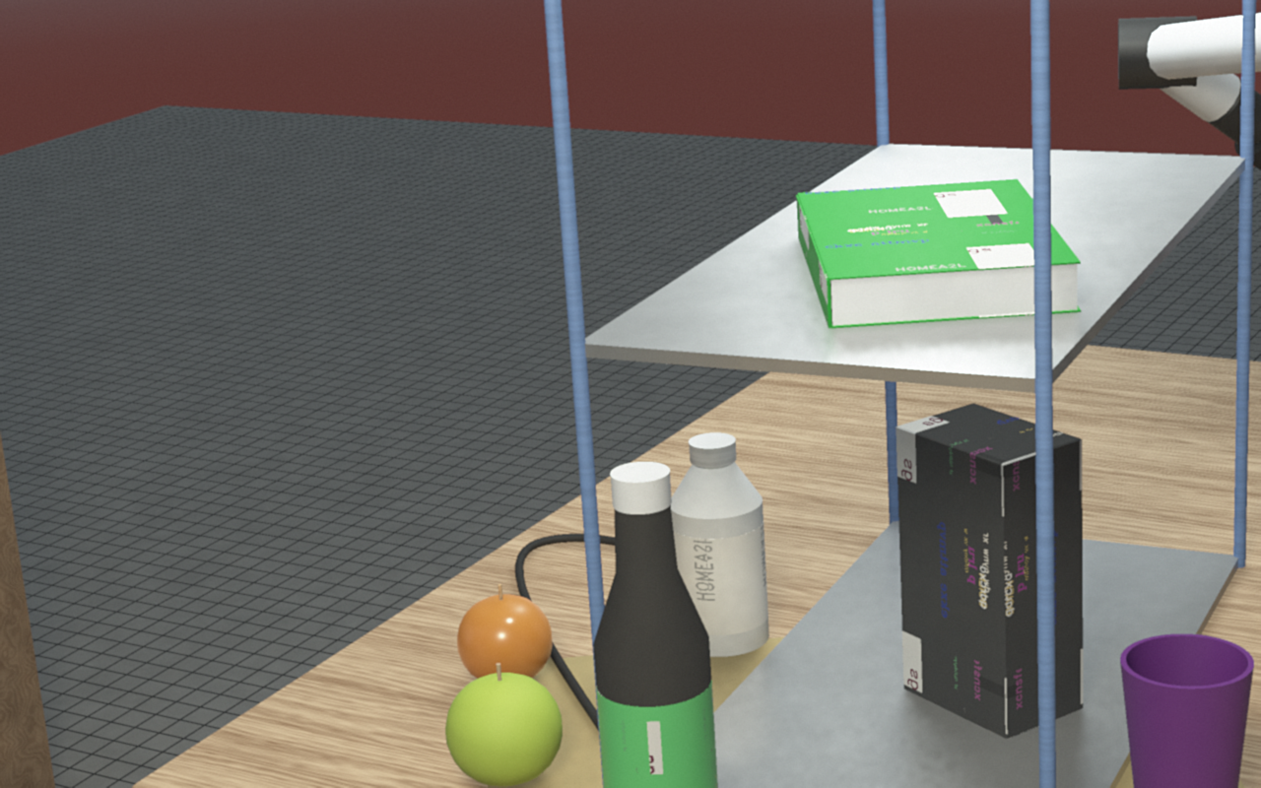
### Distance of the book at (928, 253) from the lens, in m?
1.25 m.

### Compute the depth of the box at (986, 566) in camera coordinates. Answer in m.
1.36 m.

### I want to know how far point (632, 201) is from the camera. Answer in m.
5.85 m.

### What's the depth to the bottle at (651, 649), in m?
1.19 m.

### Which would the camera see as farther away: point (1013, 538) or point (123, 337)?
Point (123, 337).

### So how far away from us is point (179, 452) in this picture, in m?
4.24 m.

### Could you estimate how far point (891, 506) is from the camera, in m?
1.71 m.

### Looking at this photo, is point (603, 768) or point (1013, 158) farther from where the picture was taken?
Point (1013, 158).

